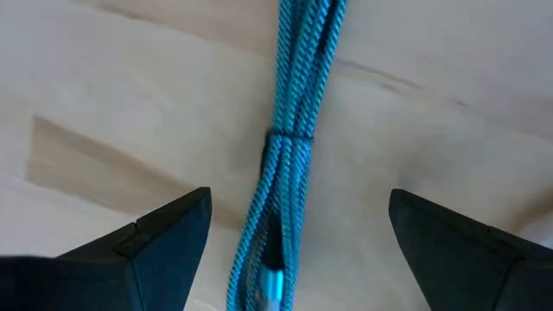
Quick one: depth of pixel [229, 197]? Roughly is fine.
0.12 metres.
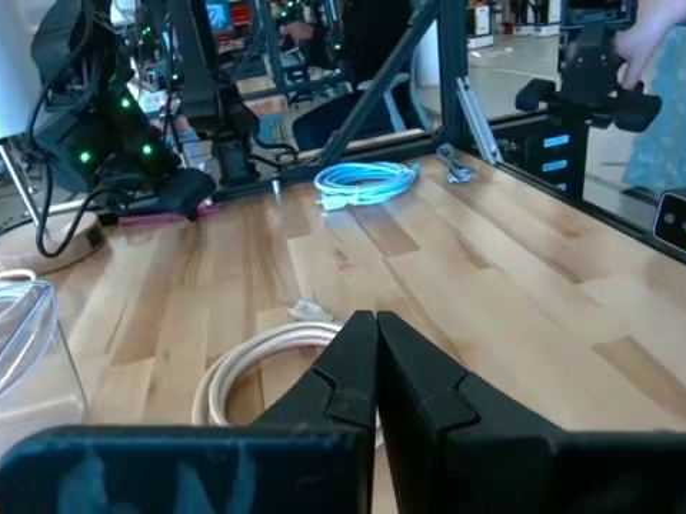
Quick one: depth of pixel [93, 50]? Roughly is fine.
0.47 metres.
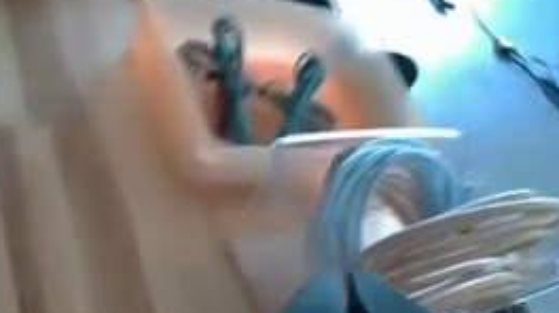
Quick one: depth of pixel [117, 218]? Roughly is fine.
0.49 metres.
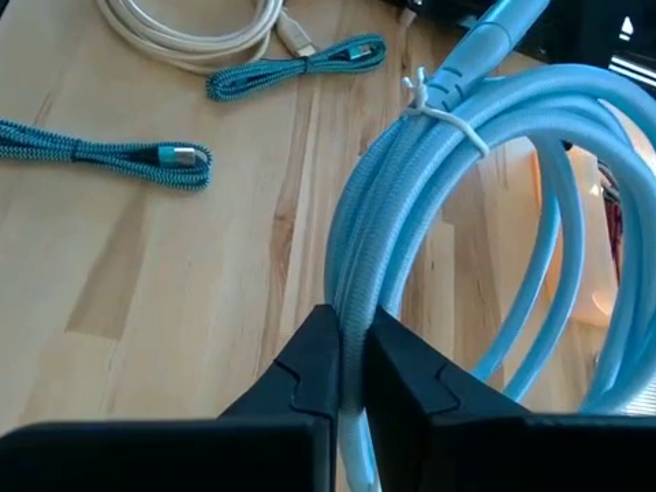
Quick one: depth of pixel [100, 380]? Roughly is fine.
0.25 metres.
